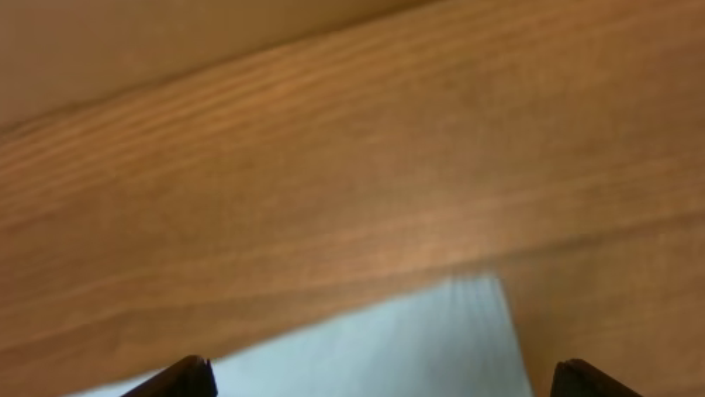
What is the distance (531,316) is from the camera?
0.775 feet

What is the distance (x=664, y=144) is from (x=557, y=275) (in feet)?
0.311

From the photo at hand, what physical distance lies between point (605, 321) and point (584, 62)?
149mm

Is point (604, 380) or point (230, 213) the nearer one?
point (604, 380)

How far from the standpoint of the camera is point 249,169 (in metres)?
0.297

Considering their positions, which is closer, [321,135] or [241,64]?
[321,135]

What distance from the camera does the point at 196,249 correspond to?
11.47 inches

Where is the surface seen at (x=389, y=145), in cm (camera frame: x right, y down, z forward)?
(2.3, -3.2, 27.9)

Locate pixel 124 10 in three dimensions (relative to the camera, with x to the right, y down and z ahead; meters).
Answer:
(-0.129, -0.107, 0.271)

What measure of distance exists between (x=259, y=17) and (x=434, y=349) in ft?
0.739

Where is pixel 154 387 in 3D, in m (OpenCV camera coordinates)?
(-0.033, 0.032, 0.077)

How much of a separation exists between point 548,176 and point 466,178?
0.150ft

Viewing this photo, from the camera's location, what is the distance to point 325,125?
0.292 metres

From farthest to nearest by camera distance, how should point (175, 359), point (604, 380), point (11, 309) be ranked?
point (11, 309) → point (175, 359) → point (604, 380)

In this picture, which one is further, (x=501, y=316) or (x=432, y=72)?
(x=432, y=72)

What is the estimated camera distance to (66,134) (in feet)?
1.106

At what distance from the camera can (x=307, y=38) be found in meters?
0.311

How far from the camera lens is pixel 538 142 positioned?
0.258m

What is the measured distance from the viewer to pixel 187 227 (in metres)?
0.297

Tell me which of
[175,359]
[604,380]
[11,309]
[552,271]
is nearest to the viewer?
[604,380]

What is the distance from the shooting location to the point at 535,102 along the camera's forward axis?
0.868ft

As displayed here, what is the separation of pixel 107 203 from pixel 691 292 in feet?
1.161

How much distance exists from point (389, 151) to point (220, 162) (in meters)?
0.111
